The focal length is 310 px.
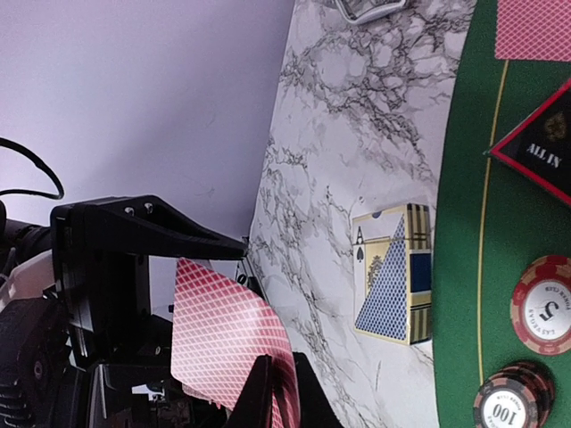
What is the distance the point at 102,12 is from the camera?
39.1 centimetres

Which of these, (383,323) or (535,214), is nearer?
(535,214)

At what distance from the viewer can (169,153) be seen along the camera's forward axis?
1.788 feet

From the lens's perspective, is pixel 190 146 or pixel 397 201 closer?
pixel 397 201

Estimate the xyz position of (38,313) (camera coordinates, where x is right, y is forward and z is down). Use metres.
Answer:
(-0.095, 0.091, 0.040)

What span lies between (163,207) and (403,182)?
166 mm

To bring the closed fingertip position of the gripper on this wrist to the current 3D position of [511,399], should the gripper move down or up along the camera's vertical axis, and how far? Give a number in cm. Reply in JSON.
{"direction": "down", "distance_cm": 3.7}

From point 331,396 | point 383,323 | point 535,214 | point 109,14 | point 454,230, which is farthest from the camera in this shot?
point 109,14

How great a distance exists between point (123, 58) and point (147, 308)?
0.448m

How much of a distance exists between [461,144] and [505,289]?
88 mm

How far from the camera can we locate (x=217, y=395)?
0.112 m

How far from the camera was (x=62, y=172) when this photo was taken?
490 millimetres

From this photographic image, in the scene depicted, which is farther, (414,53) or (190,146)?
(190,146)

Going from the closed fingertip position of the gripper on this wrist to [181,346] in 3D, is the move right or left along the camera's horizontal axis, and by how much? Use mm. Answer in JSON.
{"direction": "left", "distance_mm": 43}

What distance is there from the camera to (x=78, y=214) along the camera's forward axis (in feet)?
0.415

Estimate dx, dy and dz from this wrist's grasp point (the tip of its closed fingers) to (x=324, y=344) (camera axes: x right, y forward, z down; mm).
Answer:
(48, 211, 90)

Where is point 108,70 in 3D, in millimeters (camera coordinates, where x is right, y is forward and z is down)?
(-296, 442, -245)

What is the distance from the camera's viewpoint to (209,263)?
0.663m

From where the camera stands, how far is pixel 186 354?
11.8 cm

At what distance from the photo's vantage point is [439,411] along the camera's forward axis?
14.9 cm

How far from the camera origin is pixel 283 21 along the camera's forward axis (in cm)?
48.9

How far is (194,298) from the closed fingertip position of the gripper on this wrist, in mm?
43

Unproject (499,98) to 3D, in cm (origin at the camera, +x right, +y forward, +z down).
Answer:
(12.2, 13.2, -6.3)

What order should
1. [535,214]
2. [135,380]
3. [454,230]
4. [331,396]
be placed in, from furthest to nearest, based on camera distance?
[331,396]
[454,230]
[135,380]
[535,214]

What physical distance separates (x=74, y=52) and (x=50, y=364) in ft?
1.748

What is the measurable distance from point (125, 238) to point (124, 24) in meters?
0.479

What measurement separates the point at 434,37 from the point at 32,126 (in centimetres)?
62.5
